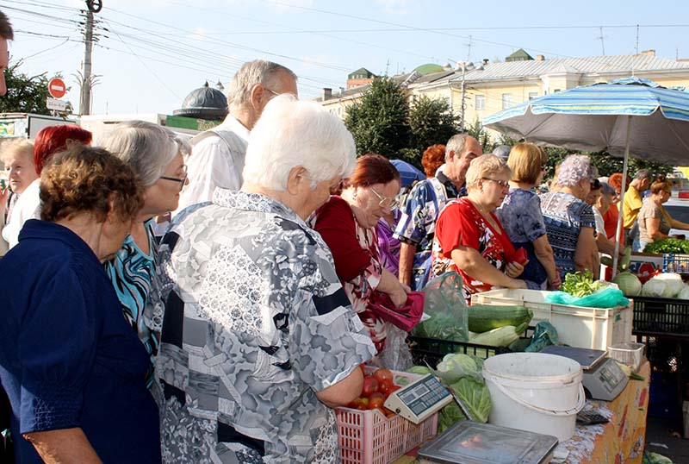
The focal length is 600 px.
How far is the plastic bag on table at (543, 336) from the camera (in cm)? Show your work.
Endpoints: (523, 350), (555, 328)
Real size ≈ 18.6 cm
Apparent size = √((555 − 523)² + (350 − 328)²) = 39 px
Distance from the camera = focal length × real size ÷ apparent size = 600 × 18.6 ÷ 39 = 286.2 cm
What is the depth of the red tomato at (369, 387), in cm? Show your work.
Endpoints: (367, 375), (367, 397)
Real size ≈ 6.6 cm
Apparent size = 397 − 375 = 22 px
Distance from the camera = focal length × real size ÷ apparent size = 600 × 6.6 ÷ 22 = 180.0 cm
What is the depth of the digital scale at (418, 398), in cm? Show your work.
Endpoints: (388, 409), (438, 378)
Real size ≈ 18.4 cm
Apparent size = √((438 − 388)² + (409 − 378)²) = 59 px
Distance from the camera = focal length × real size ÷ apparent size = 600 × 18.4 ÷ 59 = 187.1 cm
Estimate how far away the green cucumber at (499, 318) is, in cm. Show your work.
Endpoints: (467, 318), (531, 318)
Real size ≈ 31.7 cm
Apparent size = 531 − 467 = 64 px
Distance from the camera = focal length × real size ÷ apparent size = 600 × 31.7 ÷ 64 = 297.2 cm
